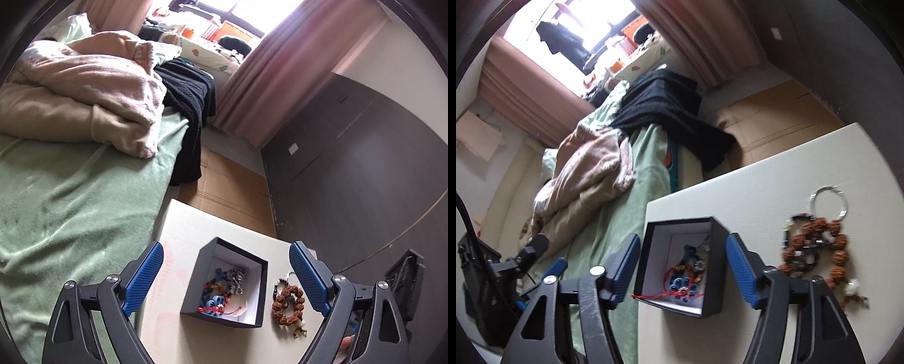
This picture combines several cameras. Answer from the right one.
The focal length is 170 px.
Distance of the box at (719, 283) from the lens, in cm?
17.9 cm
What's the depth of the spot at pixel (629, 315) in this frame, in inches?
9.7 in
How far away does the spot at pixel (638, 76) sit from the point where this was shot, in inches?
49.6 in
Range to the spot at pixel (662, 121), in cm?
59.2 cm
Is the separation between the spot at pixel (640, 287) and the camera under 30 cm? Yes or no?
yes
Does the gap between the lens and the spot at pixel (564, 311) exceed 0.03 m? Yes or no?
yes
